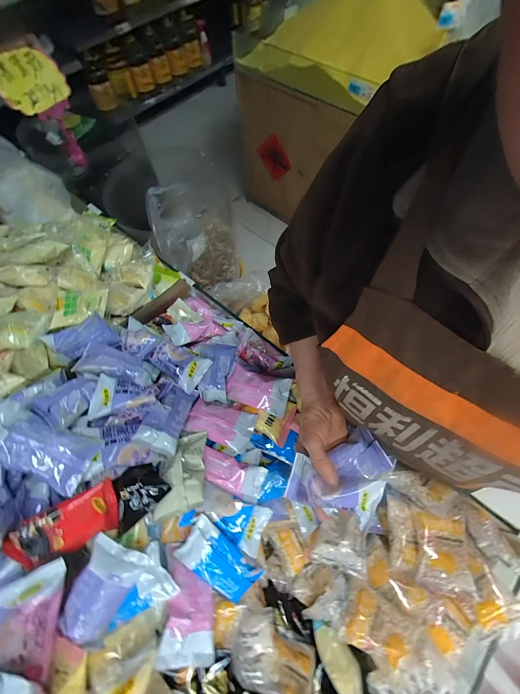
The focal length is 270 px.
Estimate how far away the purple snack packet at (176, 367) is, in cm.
48.0
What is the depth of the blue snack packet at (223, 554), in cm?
36.4
